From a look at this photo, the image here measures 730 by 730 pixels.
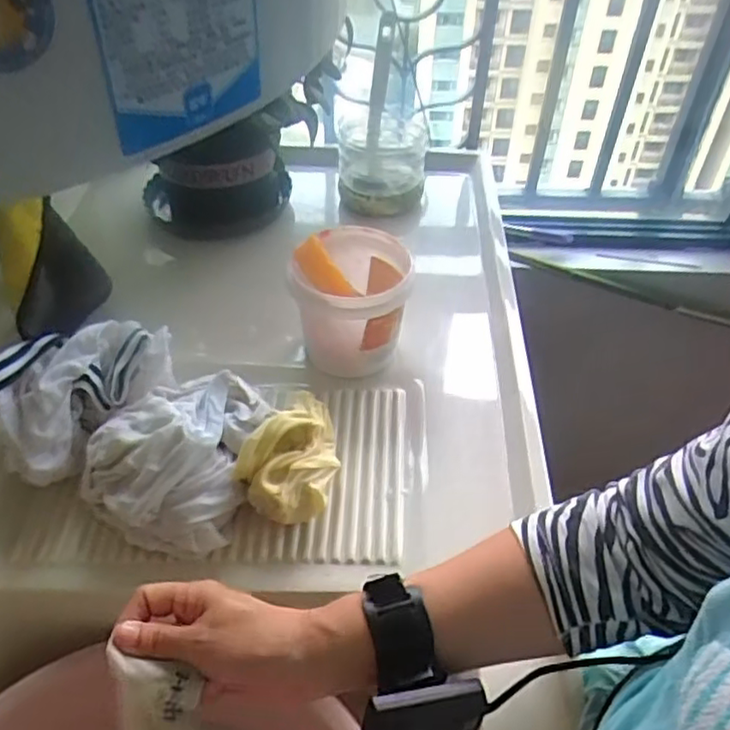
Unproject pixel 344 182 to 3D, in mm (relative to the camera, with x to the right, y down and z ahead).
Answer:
(-27, -238, 862)

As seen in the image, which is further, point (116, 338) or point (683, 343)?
point (683, 343)

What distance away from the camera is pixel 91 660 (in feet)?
1.792

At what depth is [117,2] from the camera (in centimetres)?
20.1

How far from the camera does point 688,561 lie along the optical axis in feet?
1.192

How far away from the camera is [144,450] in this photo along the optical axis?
511 millimetres

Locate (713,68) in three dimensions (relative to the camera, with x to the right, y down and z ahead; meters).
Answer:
(0.552, -0.470, 1.050)

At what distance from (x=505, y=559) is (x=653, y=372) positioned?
98.7 cm

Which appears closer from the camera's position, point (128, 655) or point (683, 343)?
point (128, 655)

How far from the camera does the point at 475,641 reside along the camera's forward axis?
1.309 ft

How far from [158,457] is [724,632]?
1.260ft

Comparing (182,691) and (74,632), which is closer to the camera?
(182,691)

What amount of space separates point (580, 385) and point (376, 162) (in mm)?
666

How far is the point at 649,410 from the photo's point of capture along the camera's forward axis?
52.20 inches

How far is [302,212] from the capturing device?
1.156m

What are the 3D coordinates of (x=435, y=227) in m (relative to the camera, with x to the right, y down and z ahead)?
(0.132, -0.257, 1.239)

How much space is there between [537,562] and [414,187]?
0.572 metres

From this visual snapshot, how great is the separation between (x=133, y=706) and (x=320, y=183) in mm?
844

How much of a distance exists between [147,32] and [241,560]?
0.421m

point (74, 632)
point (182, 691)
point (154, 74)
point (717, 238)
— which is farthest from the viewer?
point (717, 238)

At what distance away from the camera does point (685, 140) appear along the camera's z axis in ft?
3.793

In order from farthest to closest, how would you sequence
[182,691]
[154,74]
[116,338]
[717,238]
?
1. [717,238]
2. [116,338]
3. [182,691]
4. [154,74]

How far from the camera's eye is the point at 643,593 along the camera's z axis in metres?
0.389
